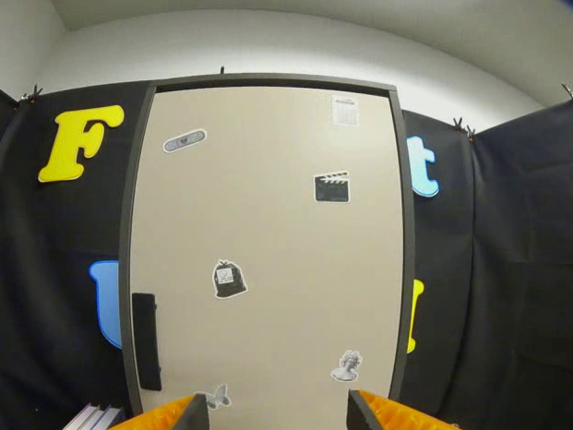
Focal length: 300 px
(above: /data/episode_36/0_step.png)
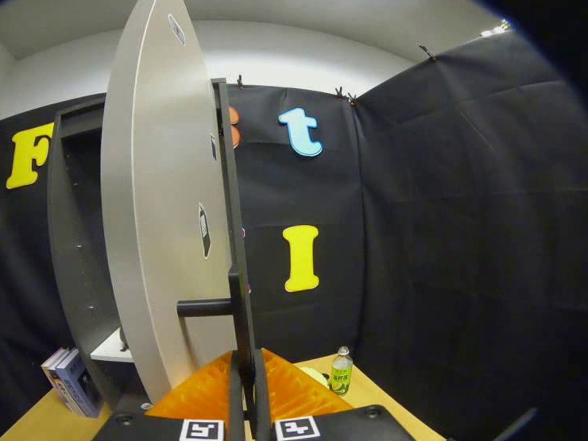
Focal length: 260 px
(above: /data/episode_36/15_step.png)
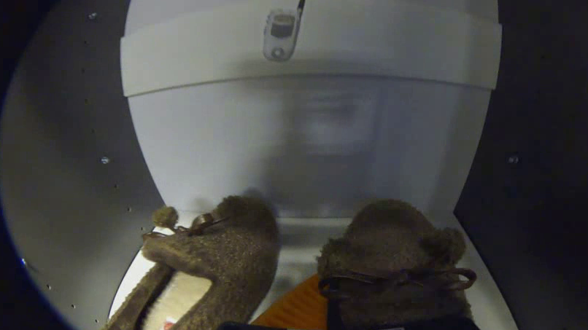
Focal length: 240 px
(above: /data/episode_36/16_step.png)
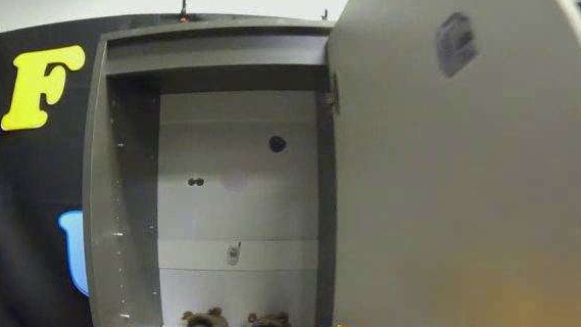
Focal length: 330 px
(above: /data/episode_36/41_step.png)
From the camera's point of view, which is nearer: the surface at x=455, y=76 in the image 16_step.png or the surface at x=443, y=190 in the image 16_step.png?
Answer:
The surface at x=455, y=76 in the image 16_step.png
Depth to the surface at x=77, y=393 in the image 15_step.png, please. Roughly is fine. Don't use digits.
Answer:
Thirty-three centimetres
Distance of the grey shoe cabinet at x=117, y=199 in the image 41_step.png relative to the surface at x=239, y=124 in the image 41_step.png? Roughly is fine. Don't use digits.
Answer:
Thirty-two centimetres
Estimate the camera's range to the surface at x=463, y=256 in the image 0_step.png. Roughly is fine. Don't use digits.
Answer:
One hundred three centimetres
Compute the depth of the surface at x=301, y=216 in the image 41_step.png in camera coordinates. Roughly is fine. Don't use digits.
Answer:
Sixty-eight centimetres
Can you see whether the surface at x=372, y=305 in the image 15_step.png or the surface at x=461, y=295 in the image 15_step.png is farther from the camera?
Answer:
The surface at x=372, y=305 in the image 15_step.png
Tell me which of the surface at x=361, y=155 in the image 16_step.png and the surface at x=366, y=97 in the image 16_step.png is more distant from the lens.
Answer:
The surface at x=361, y=155 in the image 16_step.png
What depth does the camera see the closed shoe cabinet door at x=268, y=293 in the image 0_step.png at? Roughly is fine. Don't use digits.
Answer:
Thirty-four centimetres
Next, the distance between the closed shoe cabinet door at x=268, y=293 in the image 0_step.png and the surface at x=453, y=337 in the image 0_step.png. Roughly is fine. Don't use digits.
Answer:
One hundred centimetres
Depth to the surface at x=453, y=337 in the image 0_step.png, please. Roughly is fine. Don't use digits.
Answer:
Ninety-five centimetres
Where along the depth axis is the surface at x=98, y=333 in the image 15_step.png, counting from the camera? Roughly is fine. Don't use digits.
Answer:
Thirty-nine centimetres
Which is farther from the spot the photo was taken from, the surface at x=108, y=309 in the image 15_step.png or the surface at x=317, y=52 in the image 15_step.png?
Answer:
The surface at x=317, y=52 in the image 15_step.png
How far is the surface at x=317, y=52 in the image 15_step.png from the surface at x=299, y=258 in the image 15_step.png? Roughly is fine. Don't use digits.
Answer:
One hundred twenty-eight centimetres
